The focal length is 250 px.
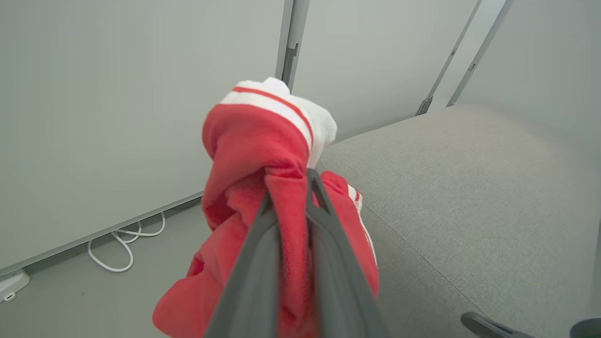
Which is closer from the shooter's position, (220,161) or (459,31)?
(220,161)

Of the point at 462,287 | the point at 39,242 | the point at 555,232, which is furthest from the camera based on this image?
the point at 39,242

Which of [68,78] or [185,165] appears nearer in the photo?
[68,78]

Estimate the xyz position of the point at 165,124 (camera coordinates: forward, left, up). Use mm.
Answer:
(554, 305, 101)

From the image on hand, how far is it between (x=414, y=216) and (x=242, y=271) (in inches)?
17.29

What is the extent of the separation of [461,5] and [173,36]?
116.9 centimetres

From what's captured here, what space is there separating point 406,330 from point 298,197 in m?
0.47

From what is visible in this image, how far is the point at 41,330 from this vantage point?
491mm

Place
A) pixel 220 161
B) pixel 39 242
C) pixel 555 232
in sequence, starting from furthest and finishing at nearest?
pixel 39 242 > pixel 555 232 > pixel 220 161

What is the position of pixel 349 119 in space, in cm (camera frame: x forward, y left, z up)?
(104.8, -21.0, 21.2)

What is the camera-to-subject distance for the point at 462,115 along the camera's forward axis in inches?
34.56

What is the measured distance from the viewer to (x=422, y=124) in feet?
2.43

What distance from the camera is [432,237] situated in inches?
16.29

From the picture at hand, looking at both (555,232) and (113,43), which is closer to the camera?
(113,43)

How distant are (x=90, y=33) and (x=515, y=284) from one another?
76.9 cm

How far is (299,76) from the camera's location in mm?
730

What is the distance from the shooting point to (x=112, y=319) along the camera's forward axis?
0.54 metres

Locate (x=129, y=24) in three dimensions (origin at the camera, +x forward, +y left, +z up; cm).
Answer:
(40.3, 29.2, 24.7)

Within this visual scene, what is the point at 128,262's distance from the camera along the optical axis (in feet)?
2.09

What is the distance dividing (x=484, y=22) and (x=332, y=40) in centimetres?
89.5

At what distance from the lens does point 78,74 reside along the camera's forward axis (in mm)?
398

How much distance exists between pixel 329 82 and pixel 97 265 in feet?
2.77

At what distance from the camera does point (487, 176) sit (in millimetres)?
549
